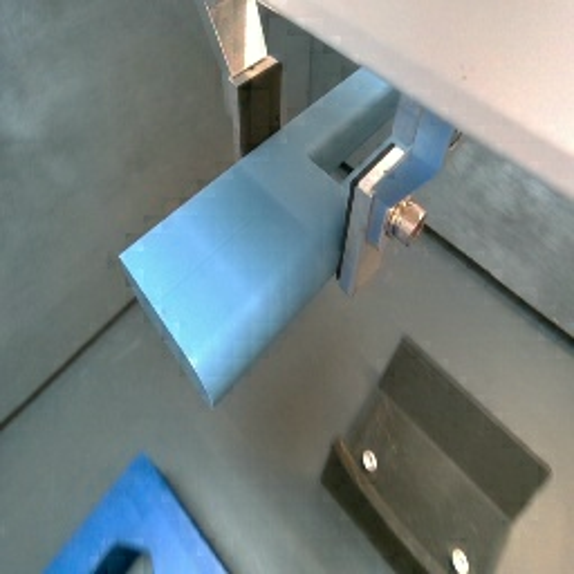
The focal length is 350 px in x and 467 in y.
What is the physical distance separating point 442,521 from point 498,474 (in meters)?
0.05

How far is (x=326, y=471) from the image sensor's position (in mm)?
260

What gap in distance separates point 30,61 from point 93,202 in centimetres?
9.2

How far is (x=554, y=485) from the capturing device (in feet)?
0.89

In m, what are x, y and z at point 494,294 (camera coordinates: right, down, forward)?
(0.213, 0.004, 0.347)

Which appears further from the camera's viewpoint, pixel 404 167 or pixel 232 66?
pixel 232 66

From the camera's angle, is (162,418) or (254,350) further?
(162,418)

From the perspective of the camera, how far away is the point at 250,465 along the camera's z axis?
0.28m

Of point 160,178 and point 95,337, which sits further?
point 160,178

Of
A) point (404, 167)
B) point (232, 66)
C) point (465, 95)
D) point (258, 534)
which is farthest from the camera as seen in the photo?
point (258, 534)

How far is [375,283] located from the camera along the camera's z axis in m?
0.35

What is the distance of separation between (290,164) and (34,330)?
0.864ft

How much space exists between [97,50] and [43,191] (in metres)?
0.10

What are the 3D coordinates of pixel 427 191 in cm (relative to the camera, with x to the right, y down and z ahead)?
(15.6, -7.8, 37.2)

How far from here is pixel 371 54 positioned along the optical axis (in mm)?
71

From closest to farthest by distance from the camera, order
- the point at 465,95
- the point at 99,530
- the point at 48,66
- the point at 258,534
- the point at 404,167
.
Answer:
1. the point at 465,95
2. the point at 404,167
3. the point at 99,530
4. the point at 258,534
5. the point at 48,66

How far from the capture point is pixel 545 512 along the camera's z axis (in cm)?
26.3

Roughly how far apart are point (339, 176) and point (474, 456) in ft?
0.86

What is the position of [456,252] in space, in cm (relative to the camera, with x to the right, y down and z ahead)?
(18.6, -2.9, 37.0)

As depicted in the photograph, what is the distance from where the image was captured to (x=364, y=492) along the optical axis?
0.697ft

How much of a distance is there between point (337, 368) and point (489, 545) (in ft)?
0.47

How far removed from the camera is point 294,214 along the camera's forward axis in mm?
136

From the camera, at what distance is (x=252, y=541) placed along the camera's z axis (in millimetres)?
254
